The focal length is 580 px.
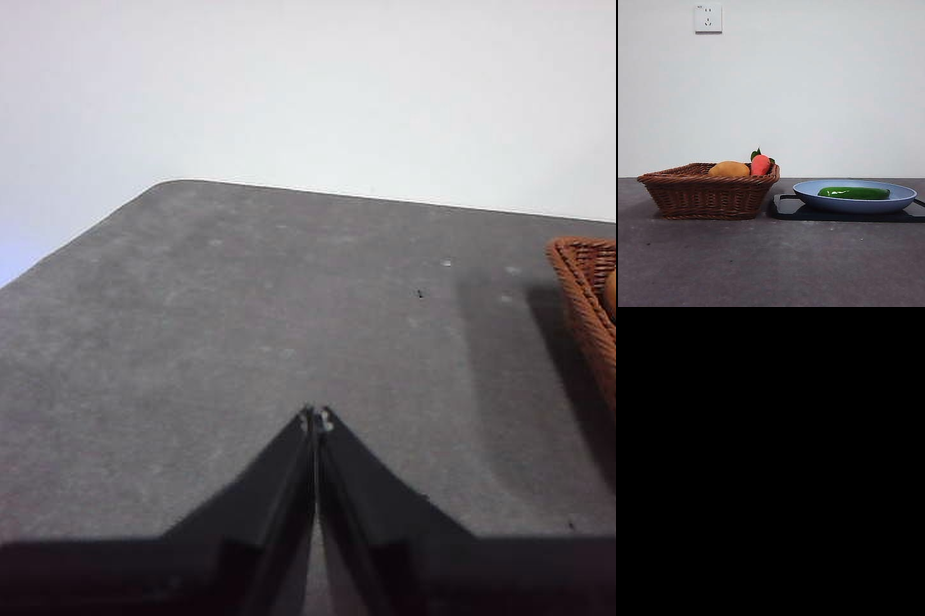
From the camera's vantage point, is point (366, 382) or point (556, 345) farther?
point (556, 345)

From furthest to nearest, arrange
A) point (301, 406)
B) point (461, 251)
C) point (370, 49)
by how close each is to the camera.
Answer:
point (370, 49) → point (461, 251) → point (301, 406)

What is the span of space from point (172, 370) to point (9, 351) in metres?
0.110

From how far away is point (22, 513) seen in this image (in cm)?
27.5

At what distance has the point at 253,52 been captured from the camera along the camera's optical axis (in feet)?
2.321

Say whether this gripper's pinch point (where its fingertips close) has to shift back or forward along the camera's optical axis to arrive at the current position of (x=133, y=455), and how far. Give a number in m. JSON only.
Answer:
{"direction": "forward", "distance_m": 0.180}

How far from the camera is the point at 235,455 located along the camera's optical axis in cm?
31.8

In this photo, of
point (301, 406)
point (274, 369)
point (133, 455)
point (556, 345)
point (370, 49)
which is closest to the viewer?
point (133, 455)

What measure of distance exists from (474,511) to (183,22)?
64.9 cm

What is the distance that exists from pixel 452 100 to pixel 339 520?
0.685 metres

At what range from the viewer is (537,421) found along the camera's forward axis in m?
0.361

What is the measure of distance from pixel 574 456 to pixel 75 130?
0.711 metres

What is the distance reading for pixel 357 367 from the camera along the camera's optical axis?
15.82 inches

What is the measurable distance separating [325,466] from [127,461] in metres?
0.233

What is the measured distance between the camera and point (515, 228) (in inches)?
26.95

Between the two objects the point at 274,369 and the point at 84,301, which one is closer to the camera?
the point at 274,369

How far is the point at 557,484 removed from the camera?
313 millimetres

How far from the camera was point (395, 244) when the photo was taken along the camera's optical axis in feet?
2.030

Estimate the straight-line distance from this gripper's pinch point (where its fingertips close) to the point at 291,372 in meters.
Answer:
0.260

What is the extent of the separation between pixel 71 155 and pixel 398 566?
83.2cm

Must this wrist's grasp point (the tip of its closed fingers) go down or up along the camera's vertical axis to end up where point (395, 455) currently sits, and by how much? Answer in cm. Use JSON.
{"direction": "down", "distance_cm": 5.6}

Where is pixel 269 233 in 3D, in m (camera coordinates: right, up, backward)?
(-0.042, 0.081, -0.625)

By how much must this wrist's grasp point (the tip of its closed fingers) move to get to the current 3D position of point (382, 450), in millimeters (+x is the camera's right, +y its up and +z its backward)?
(41, -53, -197)

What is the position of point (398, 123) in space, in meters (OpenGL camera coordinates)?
(0.111, 0.226, -0.716)

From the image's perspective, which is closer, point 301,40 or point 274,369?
point 274,369

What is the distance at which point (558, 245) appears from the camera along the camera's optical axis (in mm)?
464

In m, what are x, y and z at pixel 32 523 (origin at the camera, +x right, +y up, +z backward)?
(-0.126, -0.099, -0.270)
